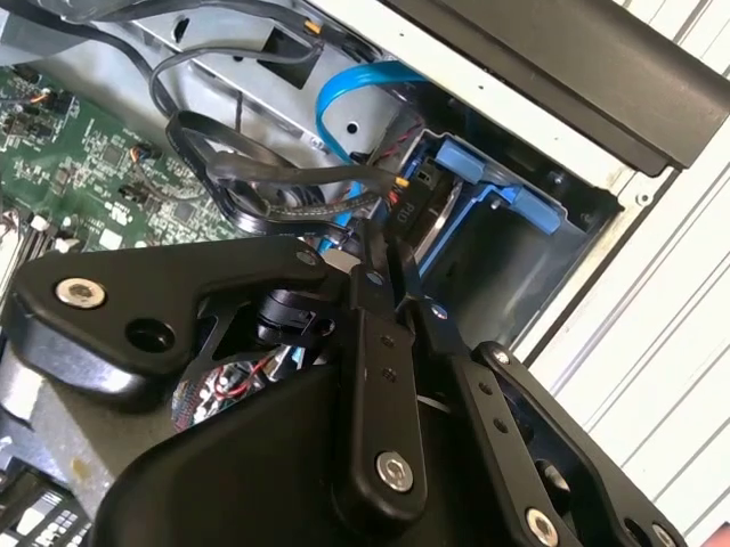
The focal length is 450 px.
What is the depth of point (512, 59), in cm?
13.5
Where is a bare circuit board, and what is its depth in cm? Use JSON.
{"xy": [70, 173], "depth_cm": 30.8}
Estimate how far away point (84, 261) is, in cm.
7.6
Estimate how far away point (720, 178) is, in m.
0.287
